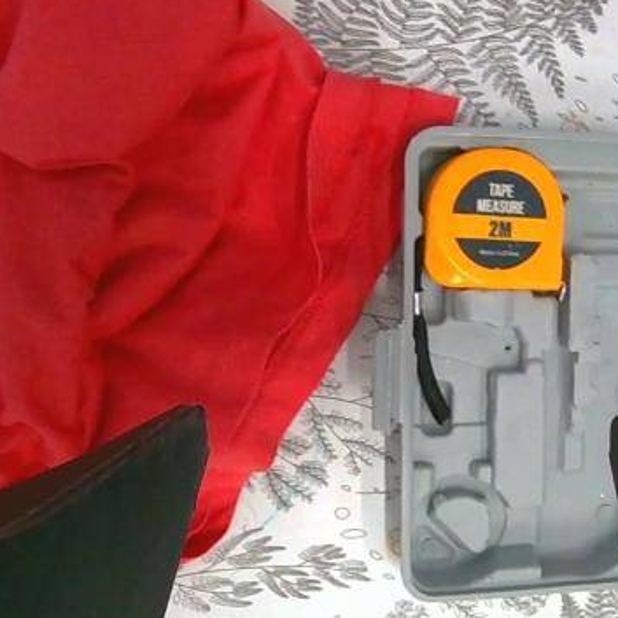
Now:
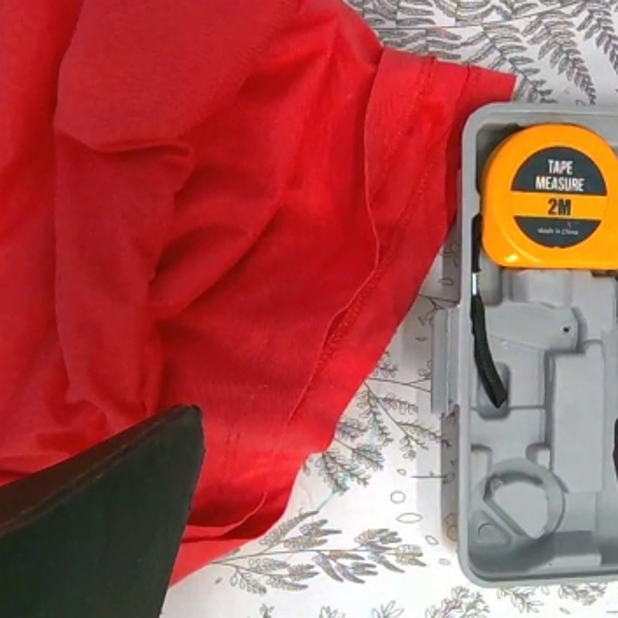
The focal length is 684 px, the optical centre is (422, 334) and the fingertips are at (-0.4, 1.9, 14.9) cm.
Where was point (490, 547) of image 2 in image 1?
[433, 561]
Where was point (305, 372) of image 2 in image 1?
[248, 390]
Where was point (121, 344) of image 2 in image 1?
[59, 364]
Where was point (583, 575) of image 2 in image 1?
[525, 587]
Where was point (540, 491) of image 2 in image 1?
[482, 506]
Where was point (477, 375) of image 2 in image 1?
[420, 393]
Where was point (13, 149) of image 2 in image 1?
out of view
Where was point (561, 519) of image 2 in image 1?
[502, 533]
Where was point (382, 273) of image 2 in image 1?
[325, 293]
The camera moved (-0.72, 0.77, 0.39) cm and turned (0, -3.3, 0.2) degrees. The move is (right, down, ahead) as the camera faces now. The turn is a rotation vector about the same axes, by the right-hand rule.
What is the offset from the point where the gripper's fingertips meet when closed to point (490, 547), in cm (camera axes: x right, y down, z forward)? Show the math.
Same point in image 1: (433, 561)
Lens distortion: small
Corrected for the turn = (433, 561) rotated by (0, 3.3, -0.2) degrees = (473, 561)
Parallax in x = 473 - 490 = -17 px
Pixels from centre = 473 - 422 = 51 px
Depth = (focal length · move right - pixels from centre · move ahead) / parallax = (684 · (-0.72) - 51 · 0.39) / (-17) = (-492.48 - 19.89) / (-17) = -512.37 / (-17) = 30.1 cm
Right of the camera = (x - centre x) · depth / focal length = (490 - 422) · 30.1 / 684 = 3.0 cm
Down from the camera = (y - centre y) · depth / focal length = (547 - 334) · 30.1 / 684 = 9.4 cm
Offset = (right, down, depth) - fingertips = (3.0, 9.4, 30.1) - (-0.4, 1.9, 14.9) = (3.4, 7.5, 15.2) cm
Would closing now pinch that exact spot? no
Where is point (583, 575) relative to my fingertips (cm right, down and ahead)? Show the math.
Same point in image 1: (525, 587)
Lens distortion: small, but the point shifts too little to triangulate reliably
Depth ≈ 29.8 cm
Right of the camera = (x - centre x) · depth / focal length = (583 - 422) · 29.8 / 684 = 7.0 cm
Down from the camera = (y - centre y) · depth / focal length = (575 - 334) · 29.8 / 684 = 10.5 cm
Offset = (right, down, depth) - fingertips = (7.0, 10.5, 29.8) - (-0.4, 1.9, 14.9) = (7.4, 8.6, 14.9) cm
Would closing now pinch that exact spot? no
